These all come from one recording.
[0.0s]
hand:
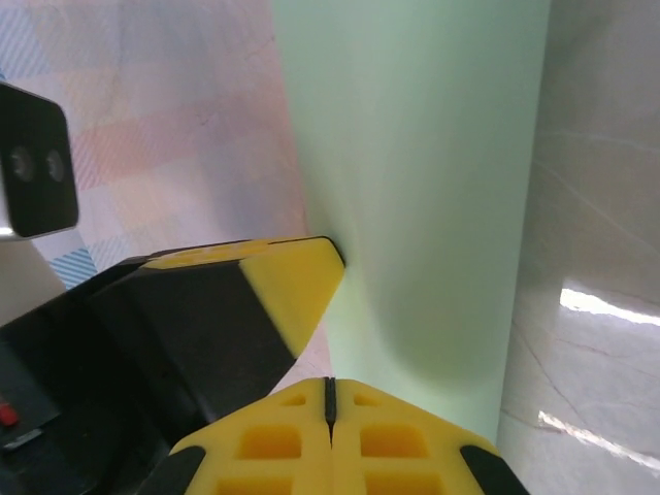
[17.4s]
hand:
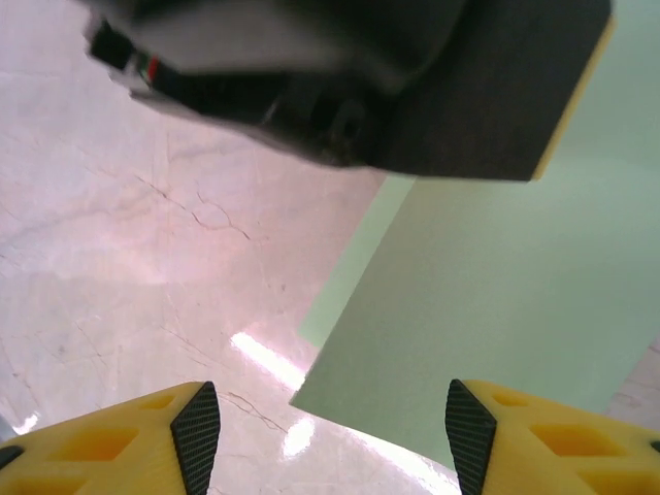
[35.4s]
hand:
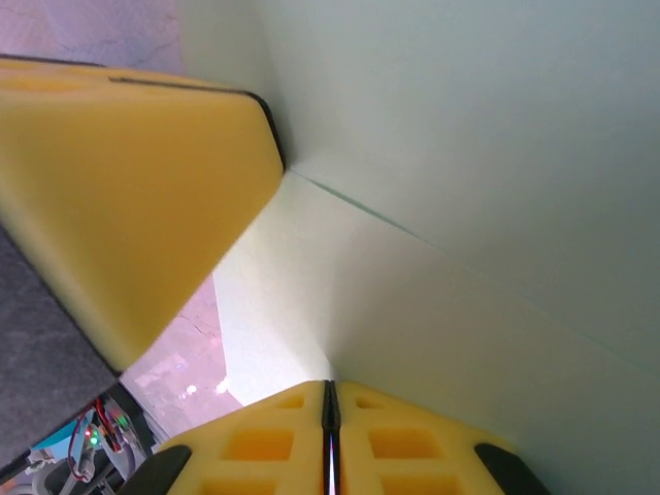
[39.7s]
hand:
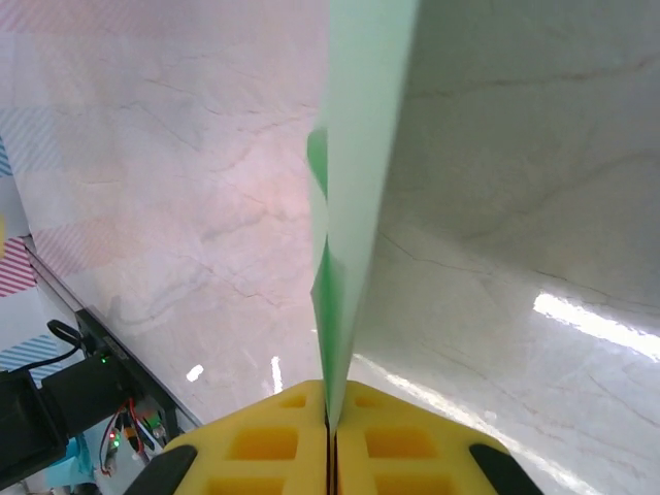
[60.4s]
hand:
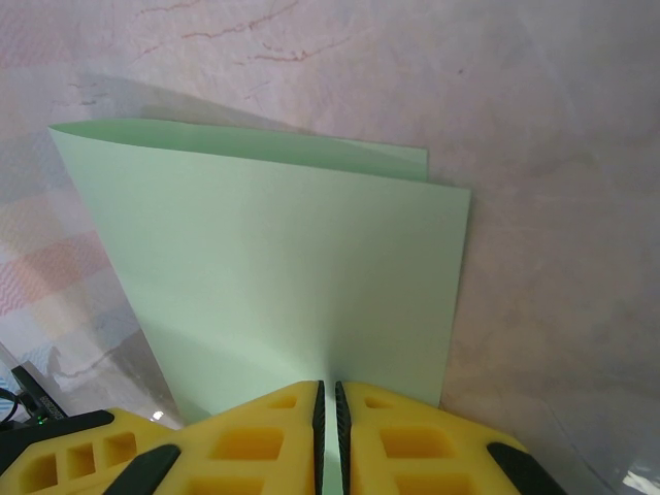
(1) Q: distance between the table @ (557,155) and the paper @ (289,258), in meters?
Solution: 0.049
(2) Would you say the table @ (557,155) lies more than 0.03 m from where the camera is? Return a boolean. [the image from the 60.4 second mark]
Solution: True
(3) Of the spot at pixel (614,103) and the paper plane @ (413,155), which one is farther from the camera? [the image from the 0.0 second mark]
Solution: paper plane @ (413,155)
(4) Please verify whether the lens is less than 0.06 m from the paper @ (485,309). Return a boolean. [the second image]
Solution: False
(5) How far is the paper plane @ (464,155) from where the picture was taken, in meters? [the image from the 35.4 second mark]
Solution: 0.049
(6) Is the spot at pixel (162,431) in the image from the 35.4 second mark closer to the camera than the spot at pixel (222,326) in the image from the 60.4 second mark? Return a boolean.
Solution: False
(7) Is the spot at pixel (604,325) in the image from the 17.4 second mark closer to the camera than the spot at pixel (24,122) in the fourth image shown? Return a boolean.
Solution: True
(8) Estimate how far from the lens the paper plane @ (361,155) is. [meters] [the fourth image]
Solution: 0.137
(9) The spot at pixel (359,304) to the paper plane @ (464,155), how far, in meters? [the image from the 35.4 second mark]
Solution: 0.036
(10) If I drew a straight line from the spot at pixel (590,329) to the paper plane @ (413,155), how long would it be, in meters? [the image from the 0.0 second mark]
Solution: 0.059
